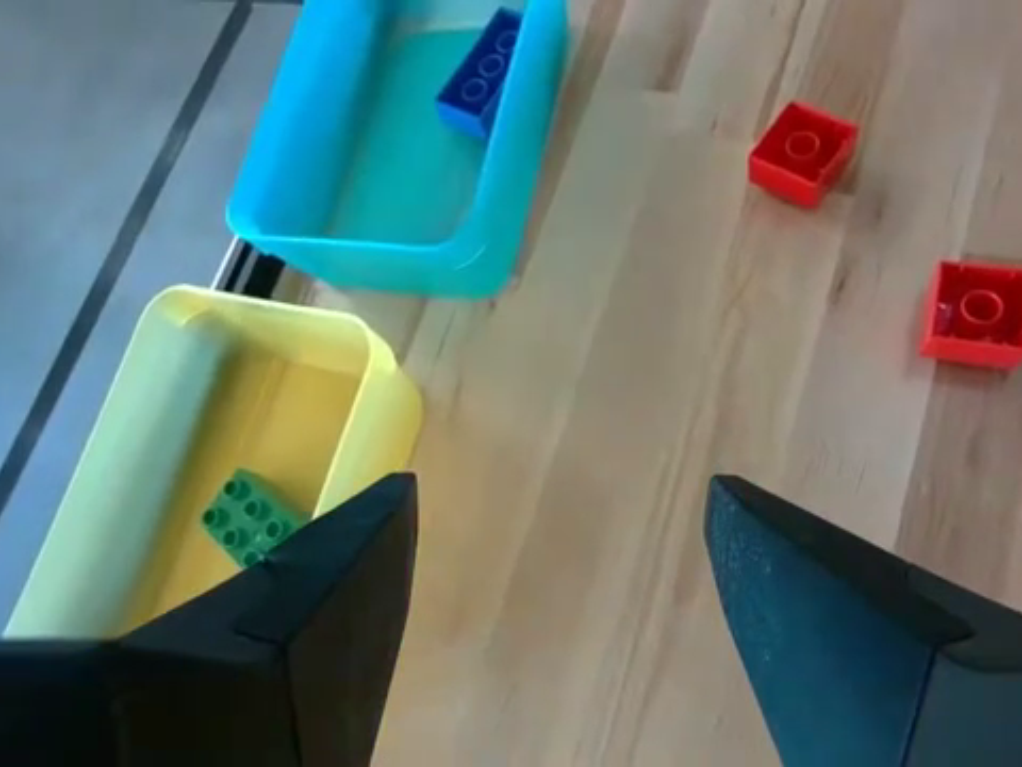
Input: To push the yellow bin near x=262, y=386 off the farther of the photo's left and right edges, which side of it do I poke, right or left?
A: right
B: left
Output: B
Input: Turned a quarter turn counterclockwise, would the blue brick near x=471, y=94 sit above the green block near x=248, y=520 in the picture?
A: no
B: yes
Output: B
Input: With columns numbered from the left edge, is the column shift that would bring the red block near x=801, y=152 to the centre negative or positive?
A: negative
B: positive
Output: A
